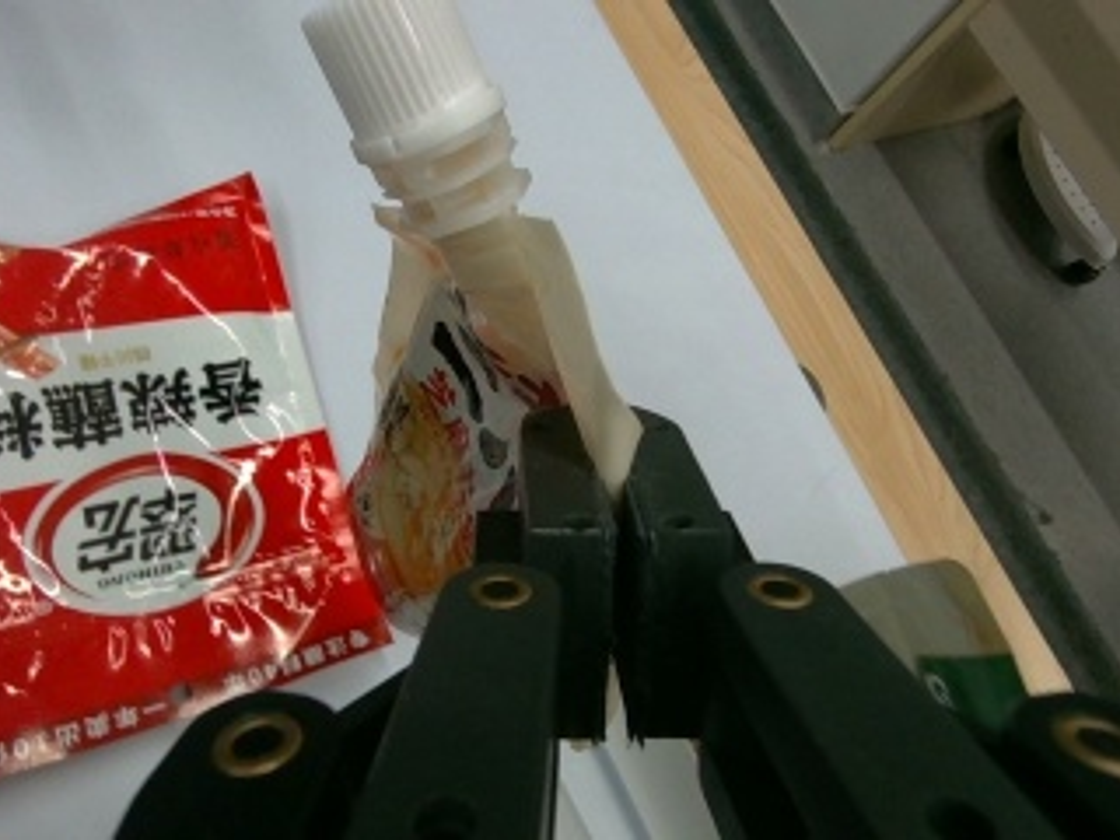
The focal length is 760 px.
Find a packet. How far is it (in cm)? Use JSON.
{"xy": [134, 579], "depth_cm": 28.9}
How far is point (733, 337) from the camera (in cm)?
44.0
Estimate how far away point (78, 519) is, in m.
0.29
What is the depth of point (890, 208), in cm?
150.9
